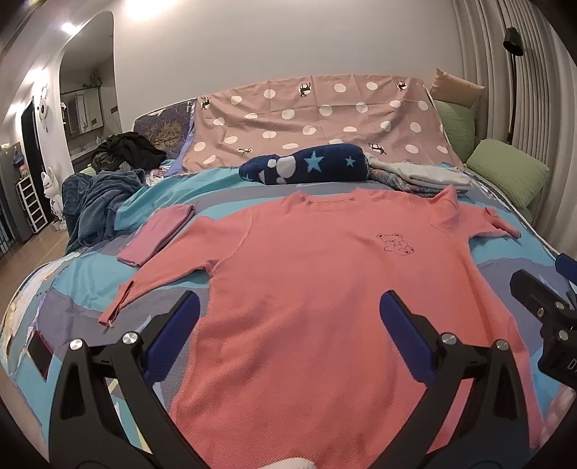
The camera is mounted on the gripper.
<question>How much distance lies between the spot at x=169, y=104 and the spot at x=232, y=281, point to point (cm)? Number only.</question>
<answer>157.8</answer>
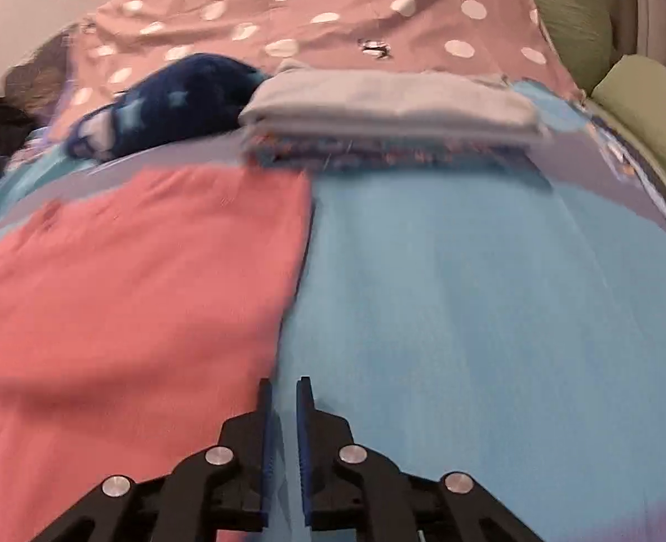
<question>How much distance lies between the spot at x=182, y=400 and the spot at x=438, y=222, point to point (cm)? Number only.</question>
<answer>15.8</answer>
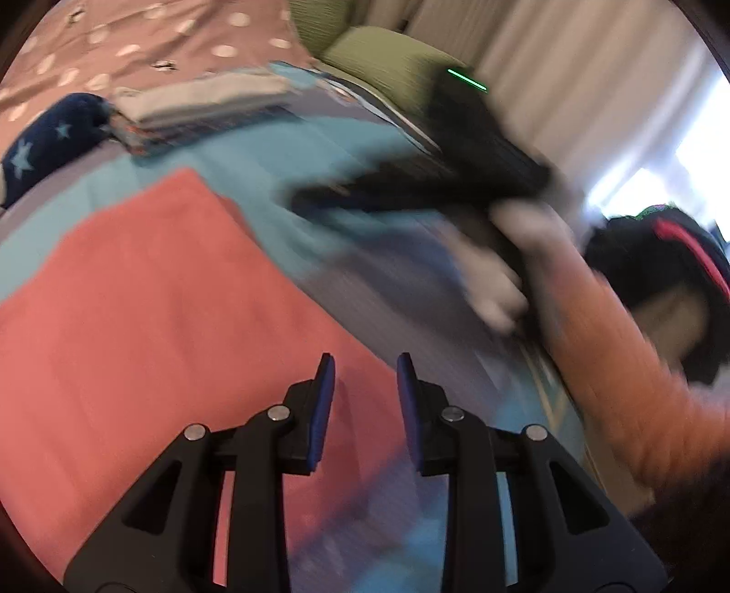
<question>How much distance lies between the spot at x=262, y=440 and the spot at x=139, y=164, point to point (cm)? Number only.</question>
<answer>29.9</answer>
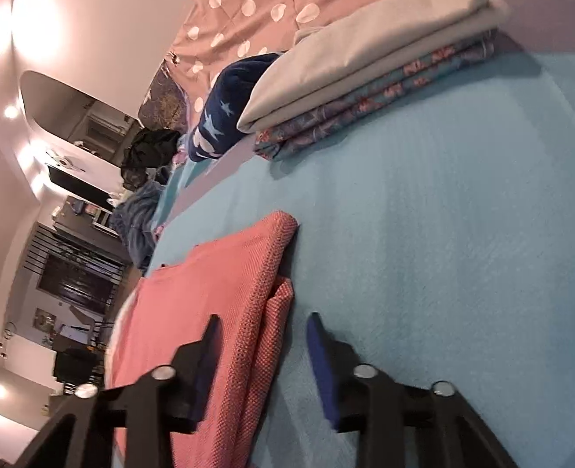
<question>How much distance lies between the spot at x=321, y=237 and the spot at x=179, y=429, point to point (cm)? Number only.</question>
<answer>12.5</answer>
